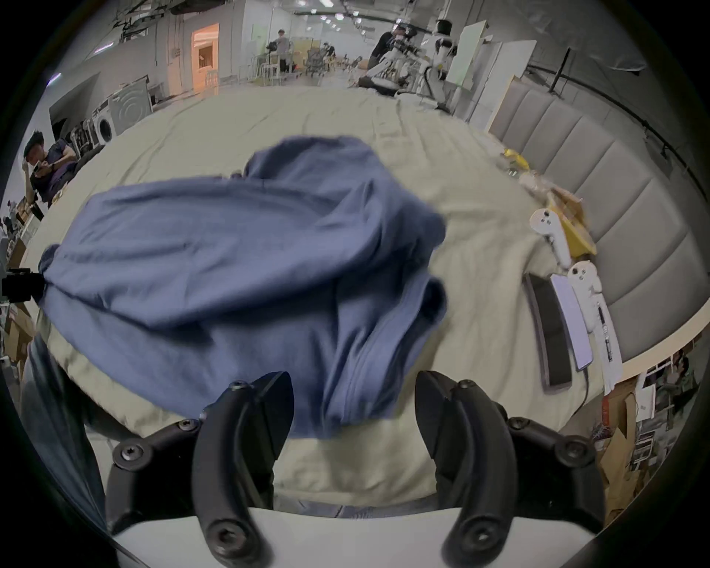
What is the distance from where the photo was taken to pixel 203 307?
6.71 inches

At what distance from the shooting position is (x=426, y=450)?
0.385 ft

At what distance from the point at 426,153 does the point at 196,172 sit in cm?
41.5

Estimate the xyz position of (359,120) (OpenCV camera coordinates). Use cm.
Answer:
(1.1, -38.8, 40.0)

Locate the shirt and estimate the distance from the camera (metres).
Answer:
(230,250), 0.217 metres

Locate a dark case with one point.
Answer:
[548,331]

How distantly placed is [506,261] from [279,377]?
0.292 meters

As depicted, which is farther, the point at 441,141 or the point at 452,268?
the point at 441,141

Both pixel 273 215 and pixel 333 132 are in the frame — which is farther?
pixel 333 132

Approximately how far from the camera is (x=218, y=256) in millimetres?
211

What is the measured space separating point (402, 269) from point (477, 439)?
0.631 ft

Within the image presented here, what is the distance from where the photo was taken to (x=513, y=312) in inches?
7.65

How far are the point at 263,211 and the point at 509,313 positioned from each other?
33.5 centimetres

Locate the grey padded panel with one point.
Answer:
[615,212]

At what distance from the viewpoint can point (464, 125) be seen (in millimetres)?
652

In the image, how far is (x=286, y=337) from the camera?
0.186 m

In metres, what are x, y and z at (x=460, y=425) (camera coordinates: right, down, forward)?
(0.046, 0.062, 0.071)

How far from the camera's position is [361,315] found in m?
0.195

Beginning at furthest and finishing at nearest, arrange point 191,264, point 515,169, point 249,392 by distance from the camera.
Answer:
point 515,169
point 191,264
point 249,392

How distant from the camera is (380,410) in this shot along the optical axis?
12.7 cm
